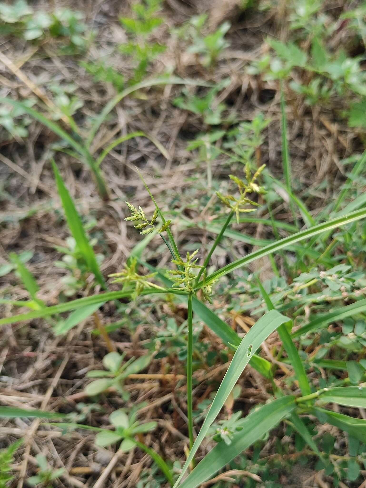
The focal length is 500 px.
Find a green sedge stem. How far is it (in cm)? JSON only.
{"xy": [189, 371], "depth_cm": 24.6}
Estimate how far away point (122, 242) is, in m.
0.394
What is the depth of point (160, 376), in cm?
32.5
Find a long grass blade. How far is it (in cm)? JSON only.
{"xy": [285, 148], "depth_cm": 30.6}
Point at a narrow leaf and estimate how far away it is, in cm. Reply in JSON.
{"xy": [76, 318], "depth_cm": 27.2}
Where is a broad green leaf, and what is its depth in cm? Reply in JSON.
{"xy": [77, 228], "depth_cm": 31.8}
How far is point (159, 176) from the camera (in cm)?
42.4
